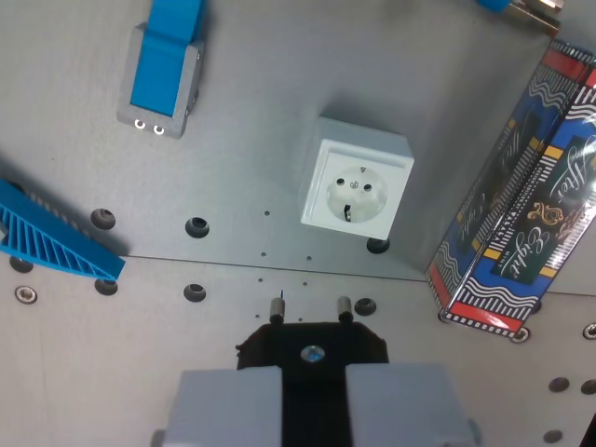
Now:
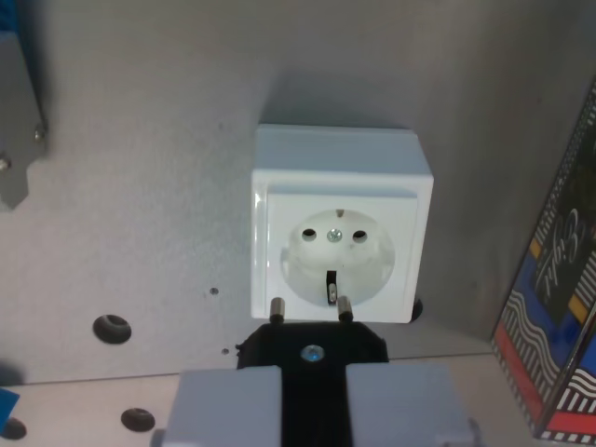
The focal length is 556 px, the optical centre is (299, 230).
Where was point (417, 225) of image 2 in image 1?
[401, 183]
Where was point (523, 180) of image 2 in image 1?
[459, 175]
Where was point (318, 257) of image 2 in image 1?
[342, 196]
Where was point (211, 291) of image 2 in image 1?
[265, 212]
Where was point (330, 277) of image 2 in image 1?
[346, 208]
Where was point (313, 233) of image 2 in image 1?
[342, 181]
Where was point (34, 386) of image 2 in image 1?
[134, 258]
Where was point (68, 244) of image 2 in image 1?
[188, 167]
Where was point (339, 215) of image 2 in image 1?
[362, 171]
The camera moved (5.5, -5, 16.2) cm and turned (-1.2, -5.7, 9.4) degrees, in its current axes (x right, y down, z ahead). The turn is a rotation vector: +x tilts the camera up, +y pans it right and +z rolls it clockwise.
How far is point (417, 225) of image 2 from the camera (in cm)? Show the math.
In image 1: (401, 183)
Lens distortion: small
With the camera's turn undone = (401, 183) rotated by (1.2, 5.7, -9.4) degrees = (449, 149)
Shift in y = 149 - 225 = -76 px
Pixels from centre = 149 - 230 = -81 px
Depth = (focal length * move down - pixels from centre * move ahead) / shift = (556 * (-5) - (-81) * 16.2) / (-76) = (-2780 - (-1312.2)) / (-76) = -1467.8 / (-76) = 19.3 cm
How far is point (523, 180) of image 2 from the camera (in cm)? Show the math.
In image 1: (459, 175)
Lens distortion: small
With the camera's turn undone = (459, 175) rotated by (1.2, 5.7, -9.4) degrees = (508, 130)
Shift in y = 130 - 180 = -50 px
Pixels from centre = 130 - 230 = -100 px
Depth = (focal length * move down - pixels from centre * move ahead) / shift = (556 * (-5) - (-100) * 16.2) / (-50) = (-2780 - (-1620)) / (-50) = -1160 / (-50) = 23.2 cm
